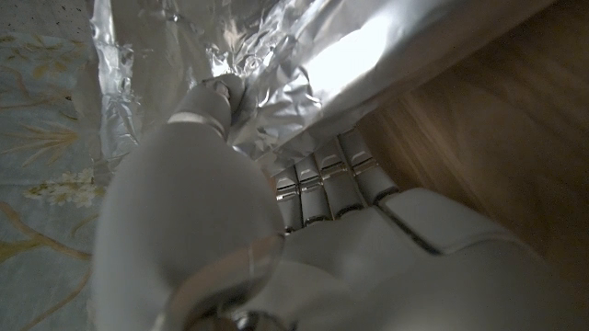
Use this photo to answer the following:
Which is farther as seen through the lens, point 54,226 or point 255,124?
point 54,226

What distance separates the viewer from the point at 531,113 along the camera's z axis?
93mm

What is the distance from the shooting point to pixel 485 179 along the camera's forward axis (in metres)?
0.108

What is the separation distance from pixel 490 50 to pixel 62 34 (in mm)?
1000

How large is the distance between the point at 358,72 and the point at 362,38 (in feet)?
0.038

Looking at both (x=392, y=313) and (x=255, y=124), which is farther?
(x=255, y=124)

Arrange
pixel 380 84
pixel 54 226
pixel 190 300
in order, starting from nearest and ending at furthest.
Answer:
pixel 190 300 → pixel 380 84 → pixel 54 226

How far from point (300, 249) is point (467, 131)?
117mm

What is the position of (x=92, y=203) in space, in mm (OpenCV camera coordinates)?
(-311, 47, 323)

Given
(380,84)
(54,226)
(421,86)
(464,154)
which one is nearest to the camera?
(380,84)

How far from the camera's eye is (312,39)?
0.090m

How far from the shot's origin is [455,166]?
0.121m

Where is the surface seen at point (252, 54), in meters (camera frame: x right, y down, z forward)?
(-0.019, -0.055, 0.104)

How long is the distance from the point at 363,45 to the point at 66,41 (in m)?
0.833

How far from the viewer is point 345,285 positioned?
5.2 cm

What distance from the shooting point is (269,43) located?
100mm

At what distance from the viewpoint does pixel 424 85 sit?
13.7cm

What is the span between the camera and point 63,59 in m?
0.508

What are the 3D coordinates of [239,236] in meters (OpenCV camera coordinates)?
(-0.013, 0.015, 0.051)

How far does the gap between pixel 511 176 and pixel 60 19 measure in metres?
1.011

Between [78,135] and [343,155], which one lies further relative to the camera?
[78,135]

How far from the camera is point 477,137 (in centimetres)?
11.1
